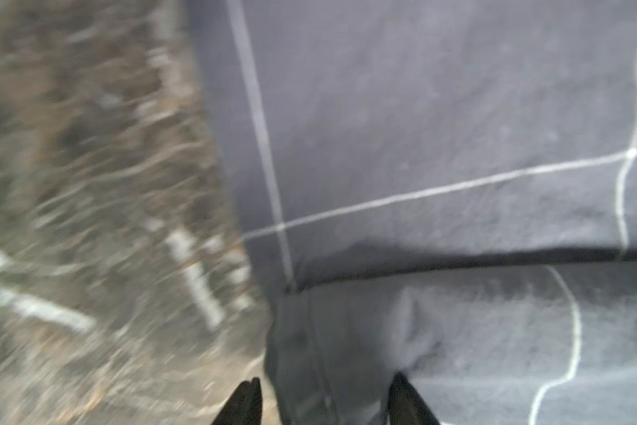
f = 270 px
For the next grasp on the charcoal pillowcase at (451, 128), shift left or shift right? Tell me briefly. Easy: right.
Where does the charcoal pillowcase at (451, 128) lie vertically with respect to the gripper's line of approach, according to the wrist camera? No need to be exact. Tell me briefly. Jog 8 centimetres up.
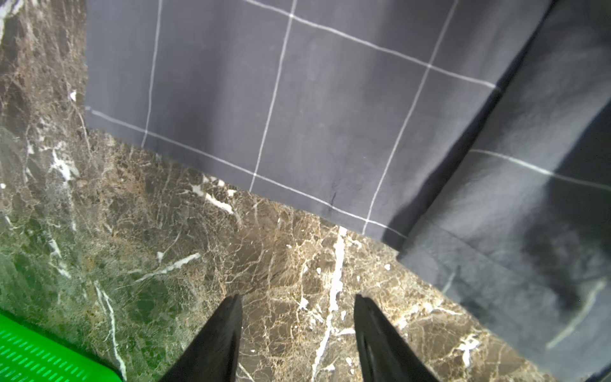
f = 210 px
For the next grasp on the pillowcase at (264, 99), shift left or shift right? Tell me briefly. Easy: left.
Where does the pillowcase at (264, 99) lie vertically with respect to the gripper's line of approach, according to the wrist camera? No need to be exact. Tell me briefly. Jog 7 centimetres up.
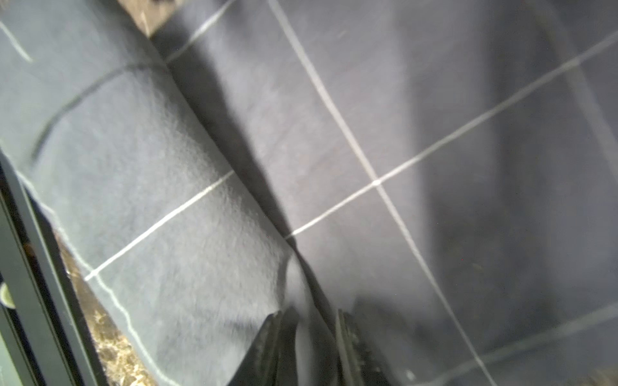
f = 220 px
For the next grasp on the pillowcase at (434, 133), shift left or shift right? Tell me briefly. Easy: right.
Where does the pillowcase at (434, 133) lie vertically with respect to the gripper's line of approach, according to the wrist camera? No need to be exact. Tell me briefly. Jog 7 centimetres up.
